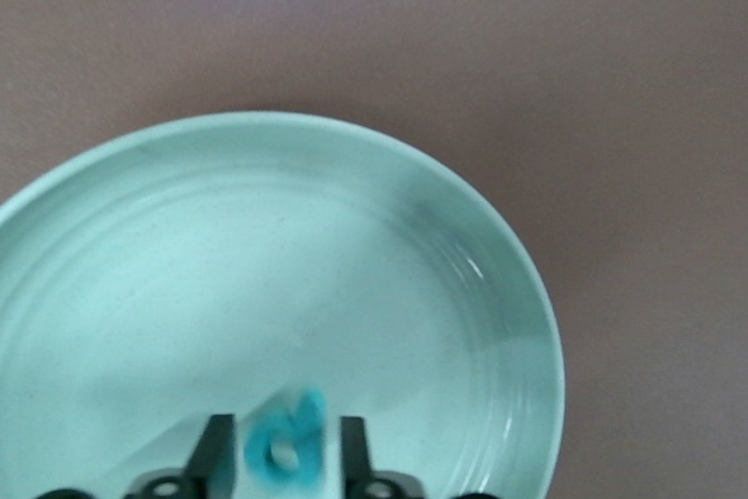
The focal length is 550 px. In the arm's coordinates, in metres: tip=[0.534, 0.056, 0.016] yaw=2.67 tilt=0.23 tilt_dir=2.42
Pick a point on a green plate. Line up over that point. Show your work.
Green plate: pixel (225, 276)
Spot straight below the gripper: (285, 435)
Error right in the image: about -0.016 m
Error up in the image: about 0.051 m
Image right, in the arm's axes = (cos(yaw), sin(yaw)) = (cos(2.67), sin(2.67)) = (-0.891, 0.454)
Image up, in the arm's axes = (-sin(yaw), cos(yaw)) = (-0.454, -0.891)
Move = error right * image right + error up * image up = -0.016 * (-0.891, 0.454) + 0.051 * (-0.454, -0.891) = (-0.009, -0.053) m
Goal = tip + move = (0.534, 0.056) + (-0.009, -0.053) = (0.525, 0.003) m
Length of the move = sqrt((-0.009)^2 + (-0.053)^2) = 0.054 m
Lined up before the move (within 0.02 m)? 0.054 >= 0.02, so no
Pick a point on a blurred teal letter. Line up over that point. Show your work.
Blurred teal letter: pixel (286, 446)
Spot straight below the gripper: (285, 435)
Error right in the image: about 0.000 m
Error up in the image: about -0.004 m
Image right, in the arm's axes = (cos(yaw), sin(yaw)) = (cos(2.67), sin(2.67)) = (-0.891, 0.454)
Image up, in the arm's axes = (-sin(yaw), cos(yaw)) = (-0.454, -0.891)
Move = error right * image right + error up * image up = 0.000 * (-0.891, 0.454) + (-0.004) * (-0.454, -0.891) = (0.002, 0.004) m
Goal = tip + move = (0.534, 0.056) + (0.002, 0.004) = (0.536, 0.060) m
Length of the move = sqrt(0.002^2 + 0.004^2) = 0.004 m
Lined up before the move (within 0.02 m)? 0.004 < 0.02, so yes
